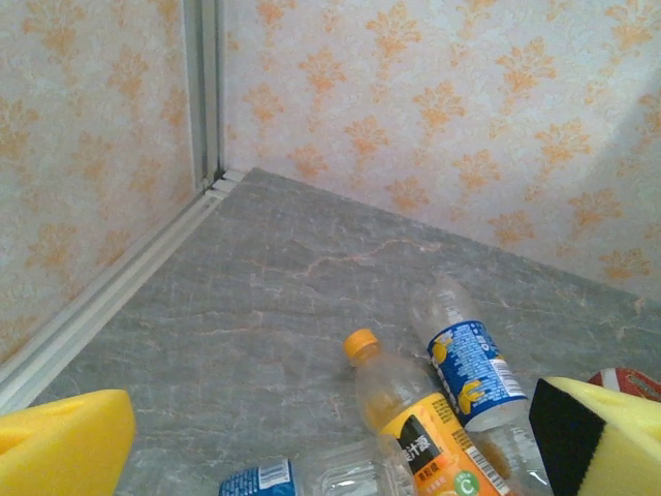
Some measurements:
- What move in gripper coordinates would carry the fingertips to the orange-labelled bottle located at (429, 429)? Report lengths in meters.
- The TCP reaches the orange-labelled bottle located at (429, 429) after a tool-frame translation of 0.071 m to the right, 0.169 m down and 0.135 m forward.
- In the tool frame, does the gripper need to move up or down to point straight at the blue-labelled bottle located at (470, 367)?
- In the gripper's frame, the vertical direction toward the blue-labelled bottle located at (470, 367) is down.
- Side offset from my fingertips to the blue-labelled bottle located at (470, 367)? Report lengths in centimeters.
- Close to 11.7 cm to the right.
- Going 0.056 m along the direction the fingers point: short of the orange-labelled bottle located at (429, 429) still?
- Yes
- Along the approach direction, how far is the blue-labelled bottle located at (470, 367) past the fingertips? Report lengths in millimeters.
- The blue-labelled bottle located at (470, 367) is 195 mm ahead.
